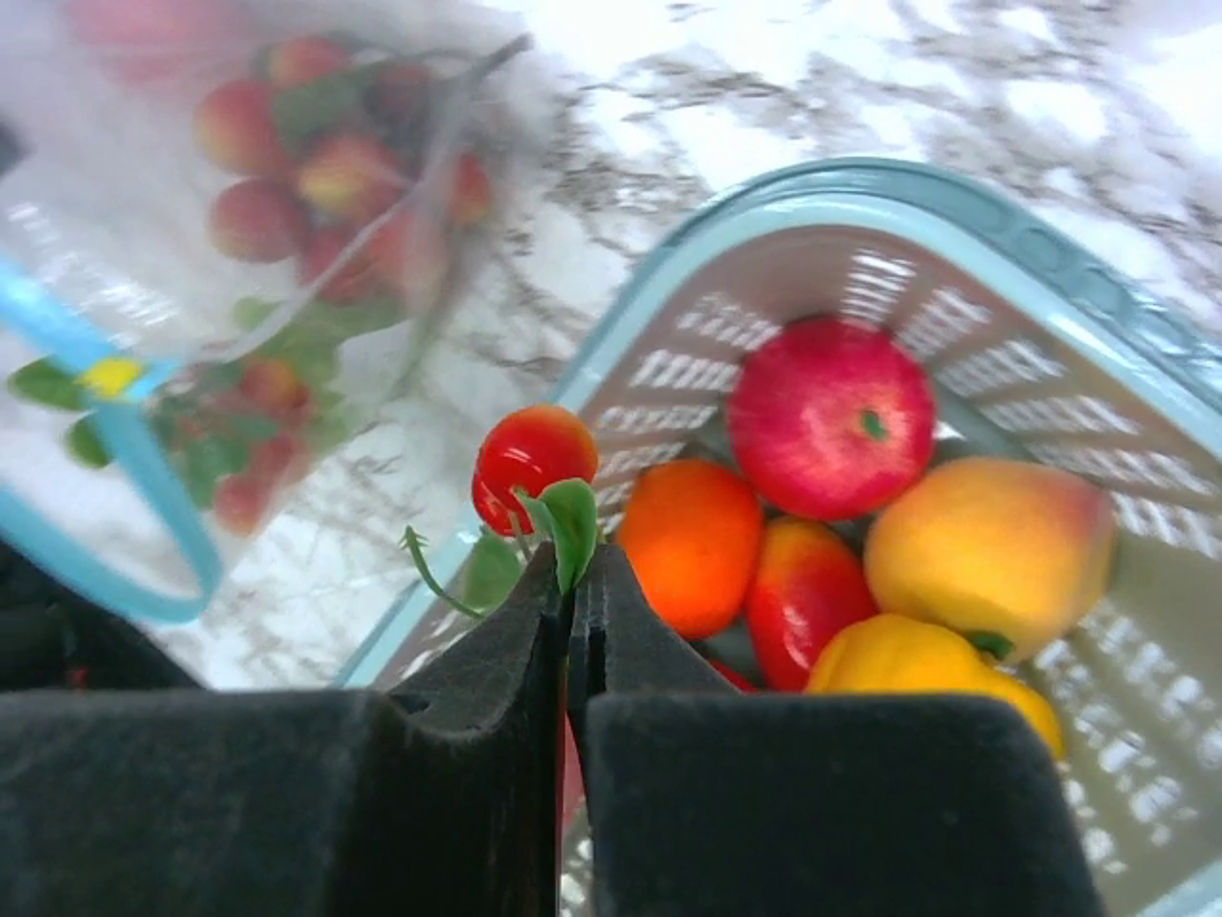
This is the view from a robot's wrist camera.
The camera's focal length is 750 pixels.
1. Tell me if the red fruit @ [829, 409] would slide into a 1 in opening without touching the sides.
nope
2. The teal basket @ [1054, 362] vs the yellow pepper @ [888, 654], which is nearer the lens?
the teal basket
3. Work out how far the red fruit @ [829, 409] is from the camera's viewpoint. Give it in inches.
approx. 10.5 in
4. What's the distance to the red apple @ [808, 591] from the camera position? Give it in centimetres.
approx. 29.4 cm
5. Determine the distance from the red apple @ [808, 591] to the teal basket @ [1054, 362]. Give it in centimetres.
approx. 14.0 cm
